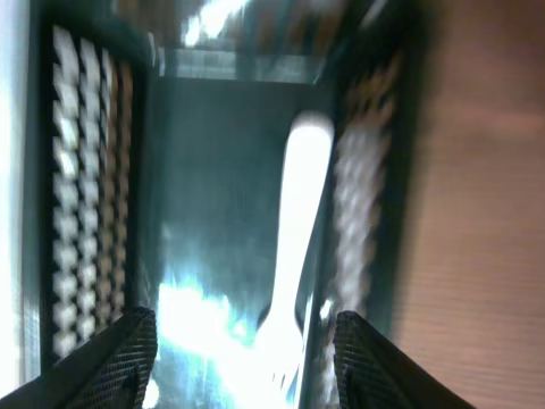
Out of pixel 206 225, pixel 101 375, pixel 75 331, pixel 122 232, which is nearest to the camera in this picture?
pixel 101 375

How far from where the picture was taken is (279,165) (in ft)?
0.66

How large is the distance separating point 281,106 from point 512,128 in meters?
0.12

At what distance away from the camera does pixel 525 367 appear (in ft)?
0.72

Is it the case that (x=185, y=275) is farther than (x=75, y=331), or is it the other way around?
(x=185, y=275)

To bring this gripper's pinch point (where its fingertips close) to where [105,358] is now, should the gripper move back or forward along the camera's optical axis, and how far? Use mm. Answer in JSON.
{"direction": "back", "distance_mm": 27}

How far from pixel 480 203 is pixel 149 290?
19.0cm

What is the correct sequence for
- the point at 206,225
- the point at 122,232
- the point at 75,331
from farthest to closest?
the point at 206,225 > the point at 122,232 > the point at 75,331

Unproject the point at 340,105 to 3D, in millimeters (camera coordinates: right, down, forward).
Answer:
(35, -52, 198)

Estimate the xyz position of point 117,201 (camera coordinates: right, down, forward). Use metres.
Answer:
(-0.076, -0.001, 0.175)

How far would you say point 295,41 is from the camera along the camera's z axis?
193mm

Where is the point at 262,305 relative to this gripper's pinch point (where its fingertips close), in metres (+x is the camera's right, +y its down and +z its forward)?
(0.002, 0.023, 0.119)

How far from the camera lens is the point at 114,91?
6.39 inches

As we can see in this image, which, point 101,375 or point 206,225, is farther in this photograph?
point 206,225

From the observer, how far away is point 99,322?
0.558ft

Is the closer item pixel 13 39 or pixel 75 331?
pixel 75 331

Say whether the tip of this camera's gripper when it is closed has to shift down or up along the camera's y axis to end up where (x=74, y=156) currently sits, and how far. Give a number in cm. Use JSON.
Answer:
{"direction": "up", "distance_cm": 5.3}

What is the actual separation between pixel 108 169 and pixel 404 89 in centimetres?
15.4

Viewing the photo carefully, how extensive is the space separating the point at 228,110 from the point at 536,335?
0.21 m

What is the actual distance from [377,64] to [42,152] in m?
0.16

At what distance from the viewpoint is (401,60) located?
19.5cm

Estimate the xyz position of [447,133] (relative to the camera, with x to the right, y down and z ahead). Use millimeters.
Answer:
(92, -37, 201)

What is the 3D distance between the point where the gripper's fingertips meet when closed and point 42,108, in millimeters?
99

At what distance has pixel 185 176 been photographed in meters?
0.20

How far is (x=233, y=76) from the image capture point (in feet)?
0.64

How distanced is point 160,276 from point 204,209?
47 mm

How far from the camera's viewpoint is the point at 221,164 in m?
0.20
